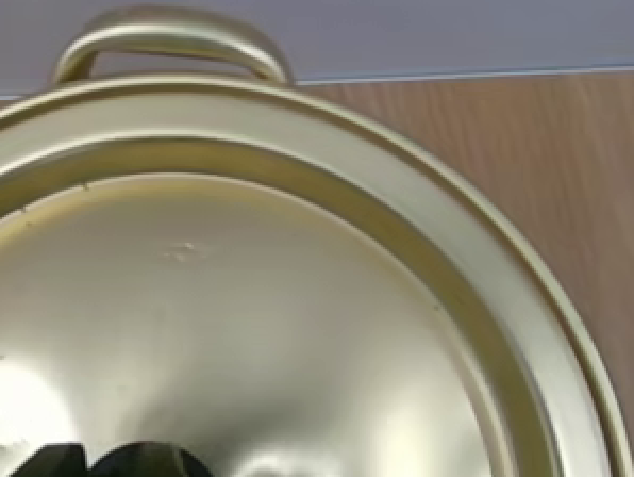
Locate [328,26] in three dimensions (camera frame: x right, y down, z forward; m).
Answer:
(0.003, -0.058, 0.231)

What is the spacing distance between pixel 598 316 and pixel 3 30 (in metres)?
0.187

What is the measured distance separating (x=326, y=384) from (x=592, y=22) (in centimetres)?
15.9

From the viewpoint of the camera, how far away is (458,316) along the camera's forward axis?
0.468ft

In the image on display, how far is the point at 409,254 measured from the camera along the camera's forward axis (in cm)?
14.5

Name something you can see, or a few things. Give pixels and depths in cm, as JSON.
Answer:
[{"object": "lid", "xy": [205, 273], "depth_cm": 14.4}]

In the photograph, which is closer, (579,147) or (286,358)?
(286,358)

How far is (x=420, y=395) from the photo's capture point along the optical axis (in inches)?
5.54

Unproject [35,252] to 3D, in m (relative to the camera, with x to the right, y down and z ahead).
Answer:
(-0.050, 0.002, 0.142)

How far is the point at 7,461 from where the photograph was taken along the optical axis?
134 mm

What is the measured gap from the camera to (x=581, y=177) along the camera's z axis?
26.7 cm

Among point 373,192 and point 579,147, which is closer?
point 373,192

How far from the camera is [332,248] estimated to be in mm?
146

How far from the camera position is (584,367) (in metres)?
0.137

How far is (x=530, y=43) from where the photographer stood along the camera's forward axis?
257mm

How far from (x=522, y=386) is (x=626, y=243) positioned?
141mm

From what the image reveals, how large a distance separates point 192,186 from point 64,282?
2.8cm

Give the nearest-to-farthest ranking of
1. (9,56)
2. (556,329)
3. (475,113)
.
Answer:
(556,329) < (9,56) < (475,113)
